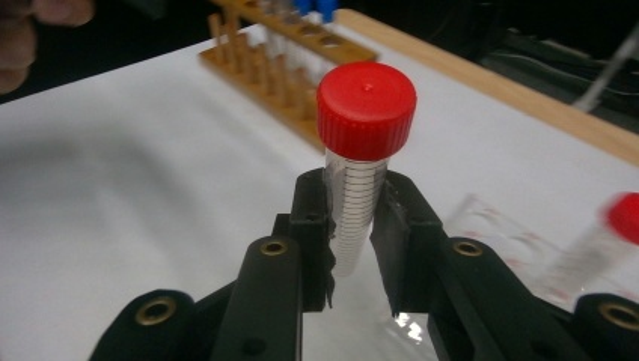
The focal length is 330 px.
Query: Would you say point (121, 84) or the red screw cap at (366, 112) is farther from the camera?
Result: Point (121, 84).
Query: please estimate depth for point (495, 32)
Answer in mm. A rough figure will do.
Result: 1445 mm.
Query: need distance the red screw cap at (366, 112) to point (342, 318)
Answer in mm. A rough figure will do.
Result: 199 mm.
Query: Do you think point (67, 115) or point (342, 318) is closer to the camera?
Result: Point (342, 318).
